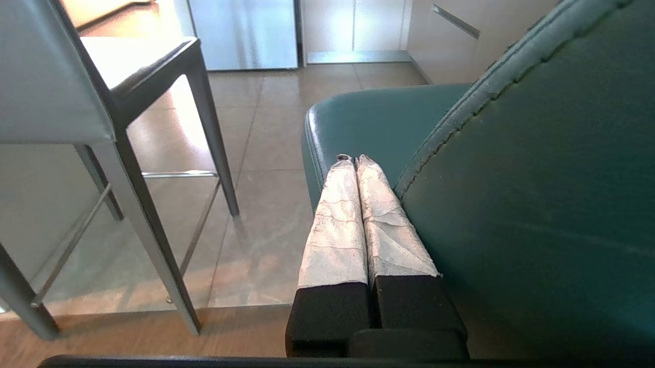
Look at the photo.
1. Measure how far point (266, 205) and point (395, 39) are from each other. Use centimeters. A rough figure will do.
approx 171 centimeters
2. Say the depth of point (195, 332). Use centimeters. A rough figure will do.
It's roughly 76 centimeters from the lens.
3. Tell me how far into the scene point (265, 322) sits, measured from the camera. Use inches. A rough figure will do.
About 31 inches from the camera.
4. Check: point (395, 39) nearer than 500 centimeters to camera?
Yes
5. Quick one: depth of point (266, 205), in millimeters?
1072 millimeters, roughly.
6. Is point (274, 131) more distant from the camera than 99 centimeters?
Yes
